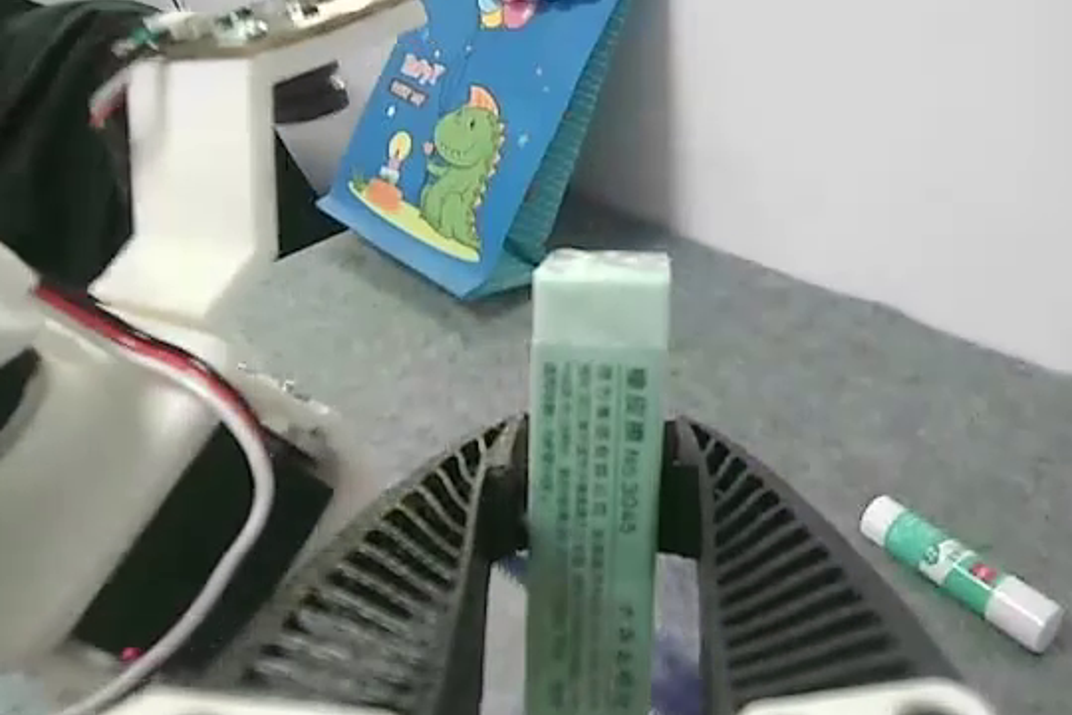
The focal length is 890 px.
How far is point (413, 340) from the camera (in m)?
0.54
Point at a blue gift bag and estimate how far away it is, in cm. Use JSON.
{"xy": [499, 88], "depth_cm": 56.8}
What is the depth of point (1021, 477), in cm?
40.8
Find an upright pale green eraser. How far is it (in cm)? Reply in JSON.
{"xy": [592, 467], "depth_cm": 11.4}
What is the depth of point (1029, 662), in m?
0.33
